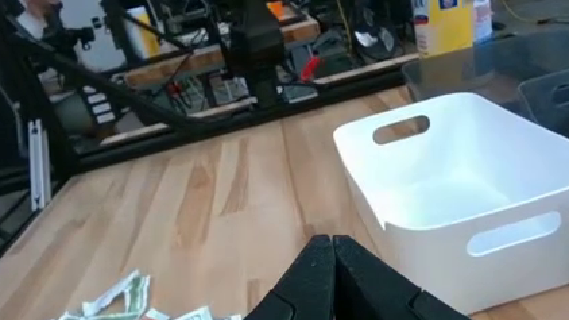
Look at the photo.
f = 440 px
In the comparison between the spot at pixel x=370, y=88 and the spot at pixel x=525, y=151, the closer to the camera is the spot at pixel x=525, y=151.
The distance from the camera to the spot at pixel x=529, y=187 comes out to 13.3 inches.
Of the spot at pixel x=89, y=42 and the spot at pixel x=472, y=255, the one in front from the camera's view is the spot at pixel x=472, y=255.
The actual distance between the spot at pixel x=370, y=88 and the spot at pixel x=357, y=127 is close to 13.8 inches.
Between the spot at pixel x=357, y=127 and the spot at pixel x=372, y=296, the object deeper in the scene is the spot at pixel x=357, y=127.
